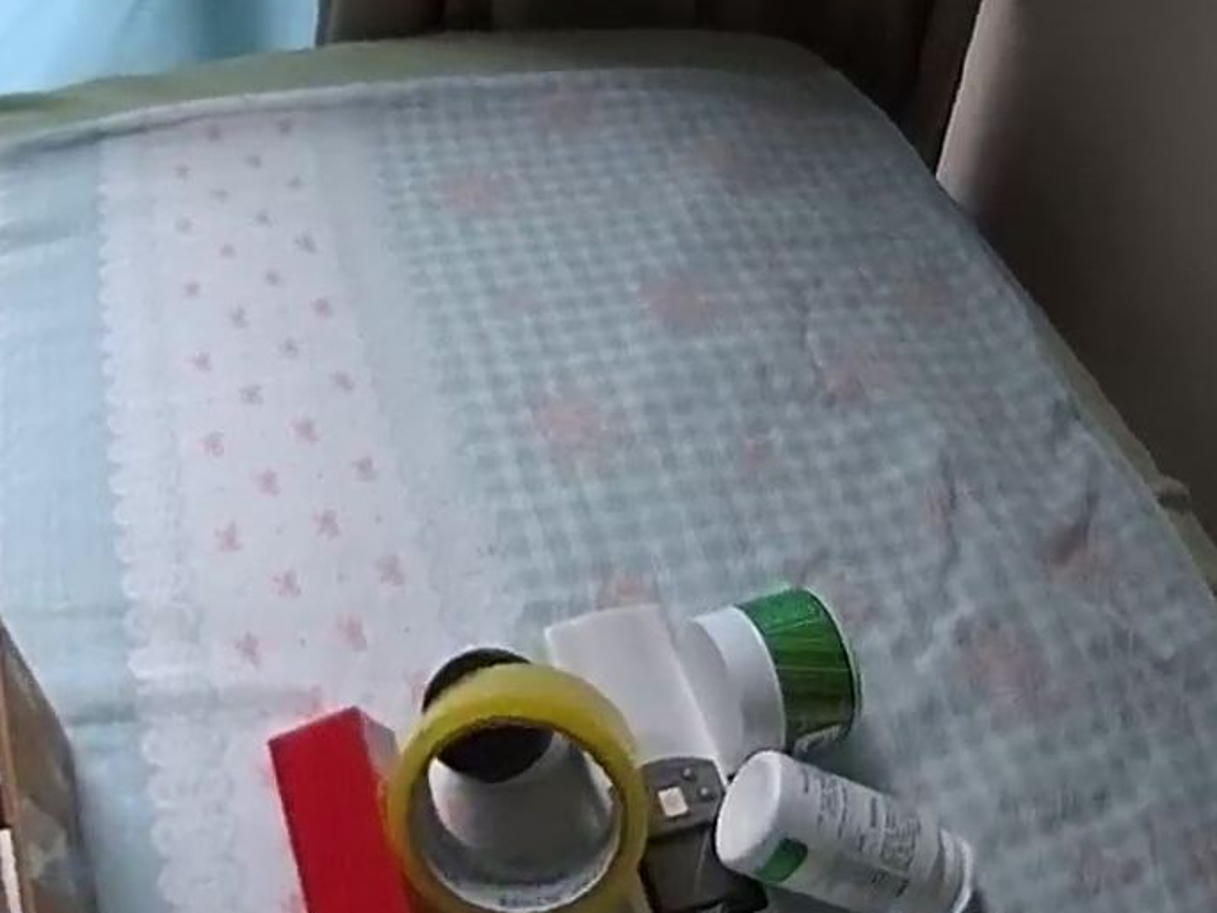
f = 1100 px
Q: A lid slides in horizontally and hides the green-capped jar only after hiding the red block seen at x=353, y=849. From which side of the image does it enter: left or right?
[A] right
[B] left
A: B
Q: If the robot grabbed at the view's centre and missed the white bottle seen at x=842, y=844, which way should the next attempt move, left or right?
[A] right
[B] left
A: A
Q: In image pixels, stepping by dx = x of the white bottle seen at x=842, y=844 minus x of the tape roll moves you which way, left or right?
[A] right
[B] left
A: A
Q: Suppose the picture is drawn on a screen starting at its top row. Which shows up first, the green-capped jar or the white bottle seen at x=842, y=844?
[A] the green-capped jar
[B] the white bottle
A: A
Q: Leave the rightmost of the two items and take the other. Which one gets taken, the tape roll or the green-capped jar?
[A] the green-capped jar
[B] the tape roll
A: B
Q: Which of the red block seen at x=353, y=849 or the green-capped jar leaves more empty space between itself and the top of the image?
[A] the red block
[B] the green-capped jar
A: A
